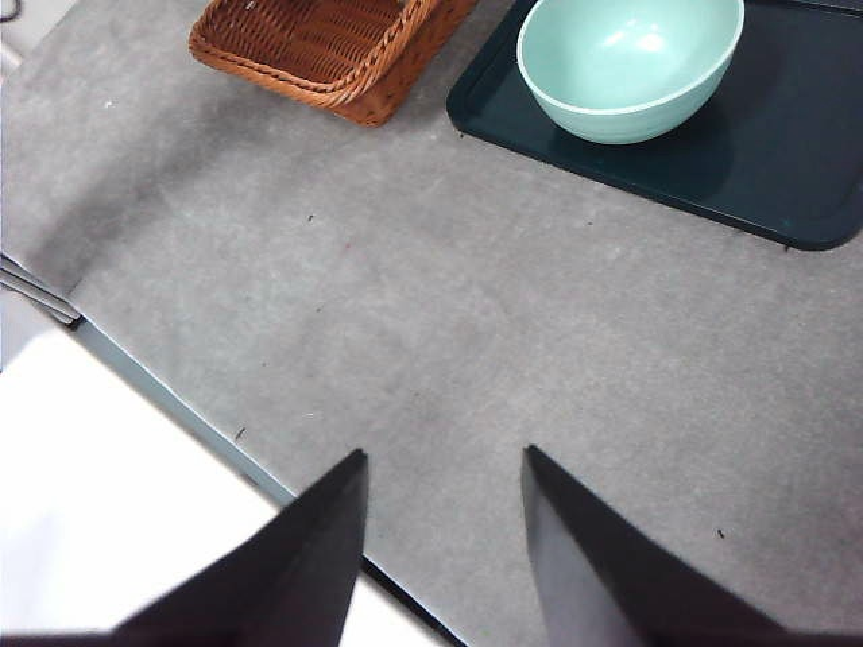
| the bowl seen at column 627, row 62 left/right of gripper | Right |
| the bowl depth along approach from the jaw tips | 12.4 inches |
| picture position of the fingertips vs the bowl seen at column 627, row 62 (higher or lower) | Lower |
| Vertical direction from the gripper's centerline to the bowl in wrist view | Up |
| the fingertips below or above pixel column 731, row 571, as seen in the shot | Above |
